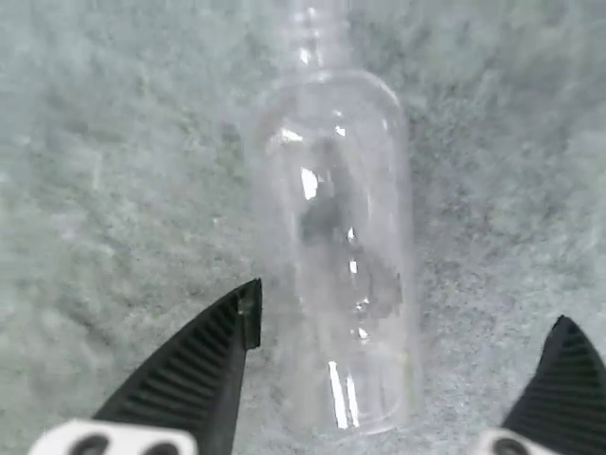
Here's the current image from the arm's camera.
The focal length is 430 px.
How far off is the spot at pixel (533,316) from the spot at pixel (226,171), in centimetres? 12.2 centimetres
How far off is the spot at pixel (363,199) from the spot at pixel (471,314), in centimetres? 6.0 centimetres
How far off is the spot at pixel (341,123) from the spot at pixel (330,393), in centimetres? 9.7 centimetres
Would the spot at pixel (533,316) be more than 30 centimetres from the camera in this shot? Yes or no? no
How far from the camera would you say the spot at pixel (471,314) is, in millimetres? 156 millimetres
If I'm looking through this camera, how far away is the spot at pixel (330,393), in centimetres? 15.8 centimetres
